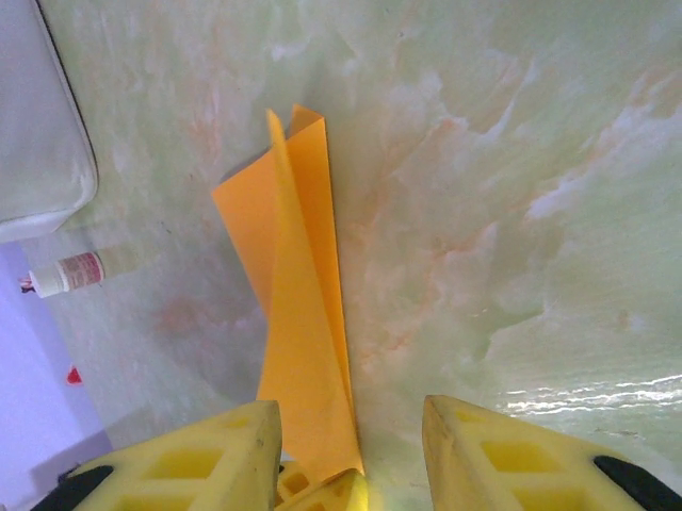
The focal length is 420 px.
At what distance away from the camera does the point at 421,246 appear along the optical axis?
0.452 ft

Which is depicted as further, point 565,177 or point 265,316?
point 265,316

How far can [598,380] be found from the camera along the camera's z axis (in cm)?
11.2

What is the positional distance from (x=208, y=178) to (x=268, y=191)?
49 millimetres

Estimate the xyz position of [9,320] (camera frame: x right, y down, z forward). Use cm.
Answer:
(-54.0, 10.4, 66.1)

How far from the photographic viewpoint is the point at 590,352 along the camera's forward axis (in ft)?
0.365

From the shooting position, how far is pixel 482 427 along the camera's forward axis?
7.5cm

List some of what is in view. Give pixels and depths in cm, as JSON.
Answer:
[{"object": "paper plane", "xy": [299, 320], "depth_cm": 17.8}]

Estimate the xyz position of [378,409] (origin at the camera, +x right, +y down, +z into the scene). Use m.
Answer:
(0.015, 0.066, 0.177)

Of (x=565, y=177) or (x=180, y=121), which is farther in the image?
(x=180, y=121)

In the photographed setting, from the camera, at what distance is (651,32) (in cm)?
8.4

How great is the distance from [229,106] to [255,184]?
3.6 centimetres

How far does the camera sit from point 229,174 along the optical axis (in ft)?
0.654

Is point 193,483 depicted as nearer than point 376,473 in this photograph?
Yes

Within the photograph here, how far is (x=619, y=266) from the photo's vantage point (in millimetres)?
101

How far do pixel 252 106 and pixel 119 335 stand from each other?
33.0 cm

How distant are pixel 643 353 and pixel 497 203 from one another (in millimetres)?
52

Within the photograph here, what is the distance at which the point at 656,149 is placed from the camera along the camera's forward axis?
3.51 inches
